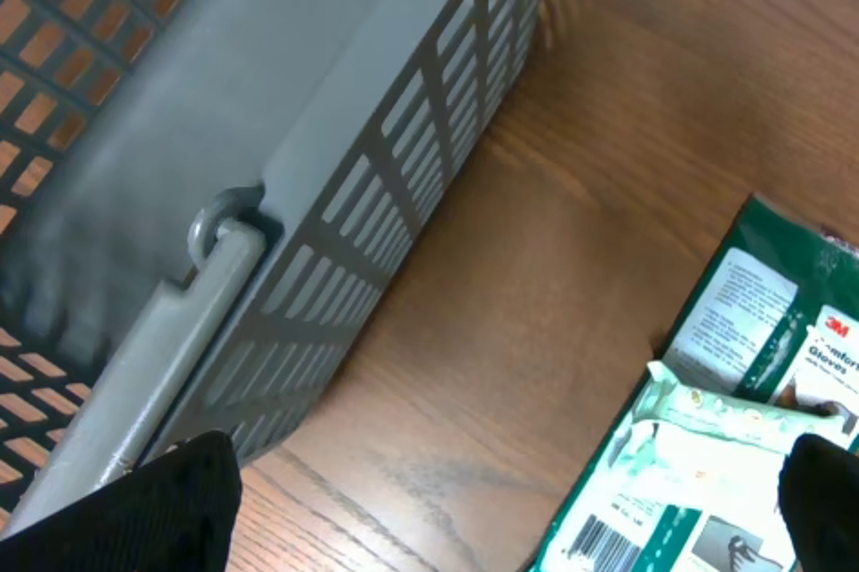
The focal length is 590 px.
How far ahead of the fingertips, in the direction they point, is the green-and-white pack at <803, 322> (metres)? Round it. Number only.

0.25

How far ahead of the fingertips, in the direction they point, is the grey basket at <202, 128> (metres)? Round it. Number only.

0.33

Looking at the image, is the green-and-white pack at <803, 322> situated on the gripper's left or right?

right

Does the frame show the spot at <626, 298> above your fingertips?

yes

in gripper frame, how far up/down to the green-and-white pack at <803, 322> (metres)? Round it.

down by 0.13

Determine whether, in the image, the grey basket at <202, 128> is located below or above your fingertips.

above

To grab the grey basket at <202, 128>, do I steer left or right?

left

